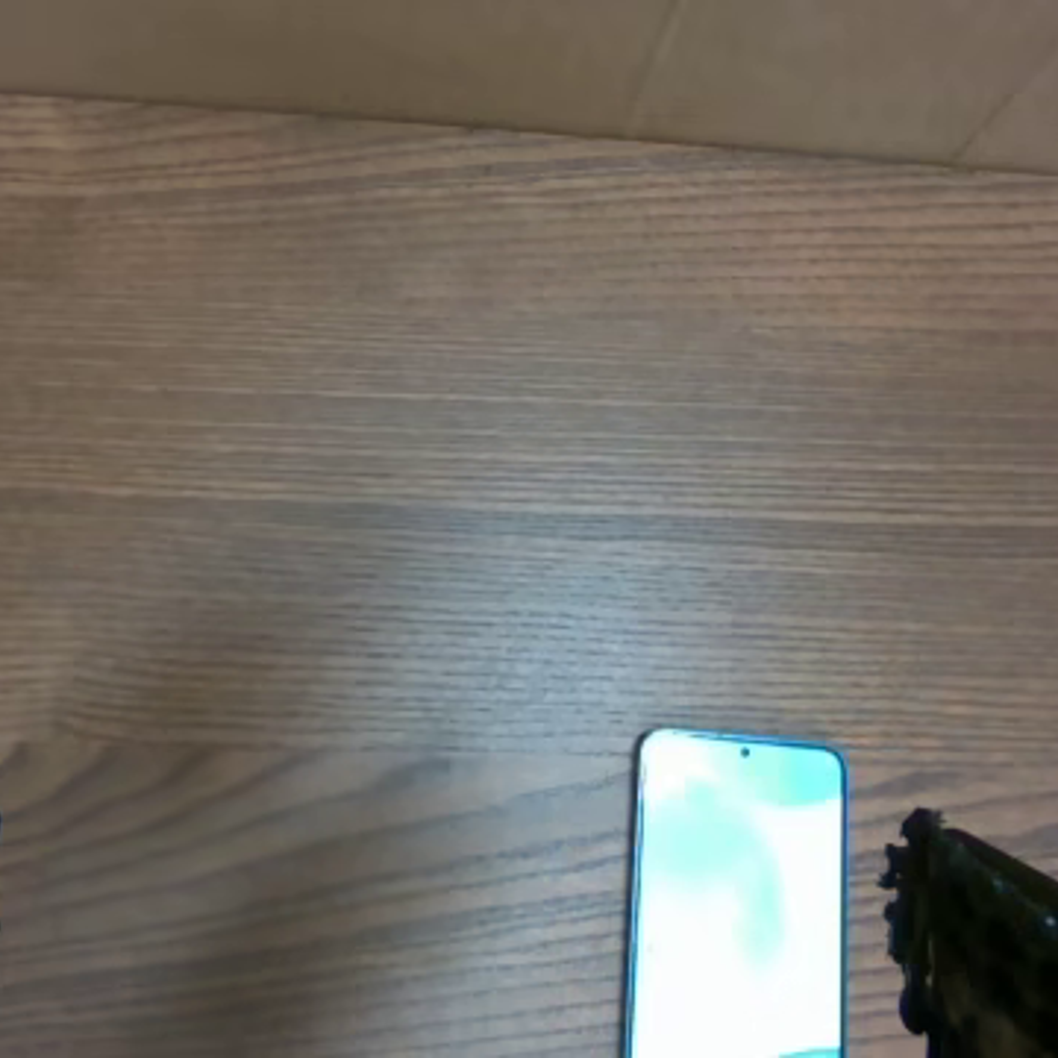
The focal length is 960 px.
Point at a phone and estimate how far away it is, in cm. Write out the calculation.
Position in the image: (739, 818)
Edges: (633, 893), (844, 893)
Size in pixels = 844 - 633 = 211 px
True size ≈ 7.5 cm
Distance from the camera = focal length · true size / size in pixels = 960 · 7.5 / 211 = 34.1 cm
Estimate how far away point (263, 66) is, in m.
0.367
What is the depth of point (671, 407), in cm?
37.8
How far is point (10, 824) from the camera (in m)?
0.326
